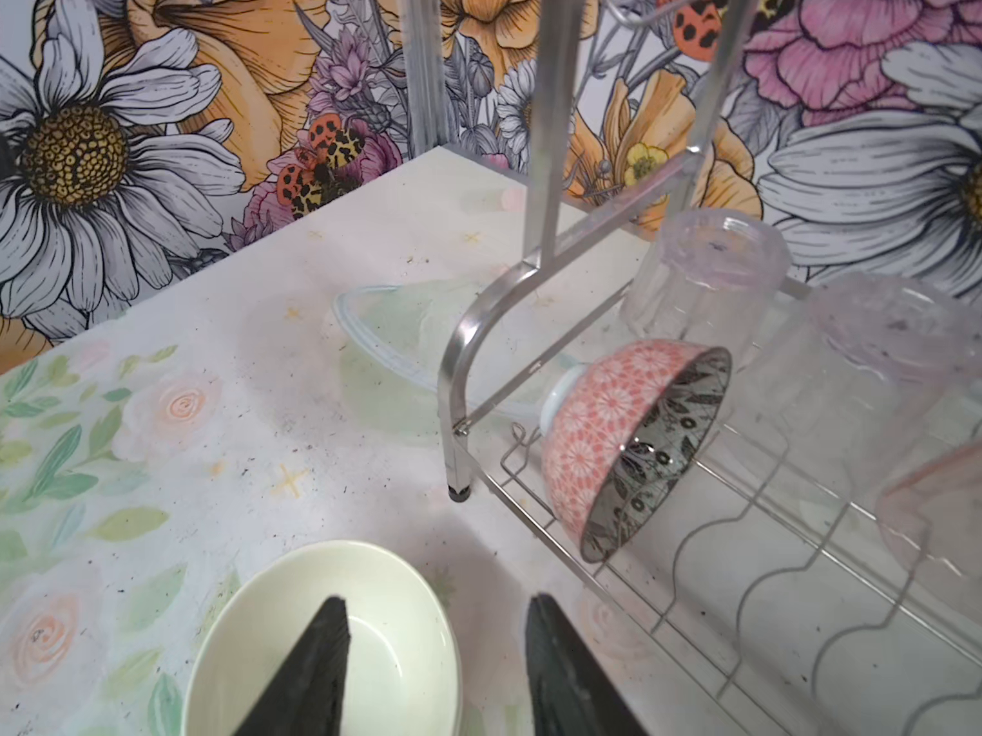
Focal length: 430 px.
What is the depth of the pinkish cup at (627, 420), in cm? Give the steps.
Real span: about 9.1 cm
Edges: (556, 513), (687, 343)
Span in the image = sqrt((687 - 556)^2 + (513 - 343)^2) = 215 px
Distance = focal length * real span / span in the image = 430 * 9.1 / 215 = 18.2 cm
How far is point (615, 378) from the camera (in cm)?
18.9
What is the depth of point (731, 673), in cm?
23.8
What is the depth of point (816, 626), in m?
0.249
